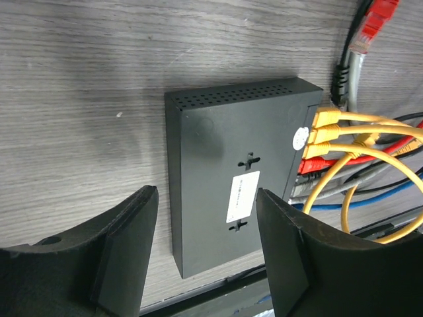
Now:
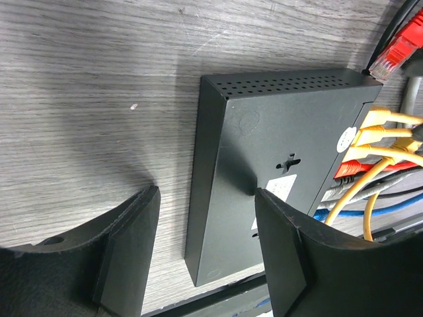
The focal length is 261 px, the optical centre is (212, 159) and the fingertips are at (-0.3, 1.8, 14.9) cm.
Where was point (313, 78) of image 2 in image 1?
[261, 88]
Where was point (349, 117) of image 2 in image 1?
[298, 119]
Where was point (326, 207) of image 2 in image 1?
[301, 201]
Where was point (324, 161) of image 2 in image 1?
[283, 158]
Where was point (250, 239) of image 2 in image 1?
[227, 231]
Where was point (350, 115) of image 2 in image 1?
[298, 117]
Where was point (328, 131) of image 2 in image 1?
[281, 132]
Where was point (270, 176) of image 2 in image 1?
[234, 173]
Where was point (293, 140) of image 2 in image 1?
[249, 141]
